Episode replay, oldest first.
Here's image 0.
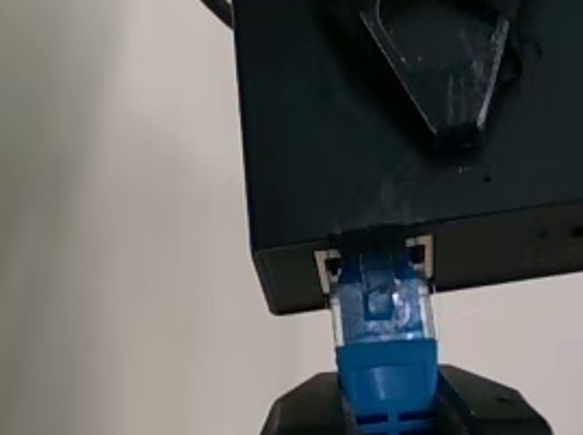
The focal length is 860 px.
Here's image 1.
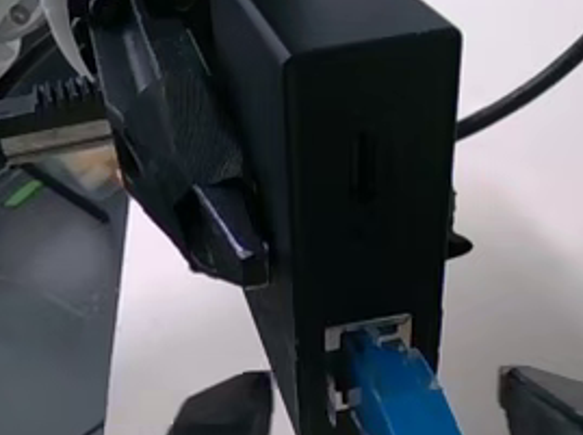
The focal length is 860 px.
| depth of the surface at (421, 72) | 11 cm |
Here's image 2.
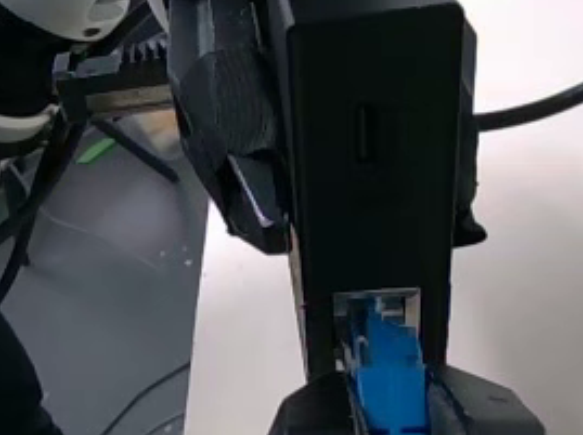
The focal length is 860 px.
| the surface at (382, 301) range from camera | 10 cm |
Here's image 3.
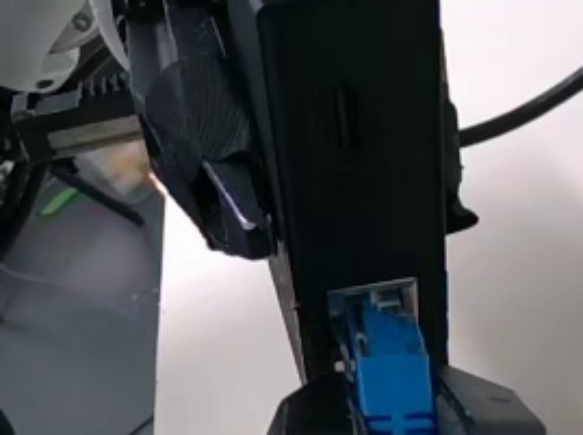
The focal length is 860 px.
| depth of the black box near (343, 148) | 10 cm |
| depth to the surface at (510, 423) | 8 cm |
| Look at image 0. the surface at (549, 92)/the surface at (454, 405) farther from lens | the surface at (549, 92) |
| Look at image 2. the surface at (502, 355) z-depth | 28 cm |
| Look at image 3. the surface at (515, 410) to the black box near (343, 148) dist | 3 cm |
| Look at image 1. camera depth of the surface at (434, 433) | 11 cm |
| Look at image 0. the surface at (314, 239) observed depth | 9 cm |
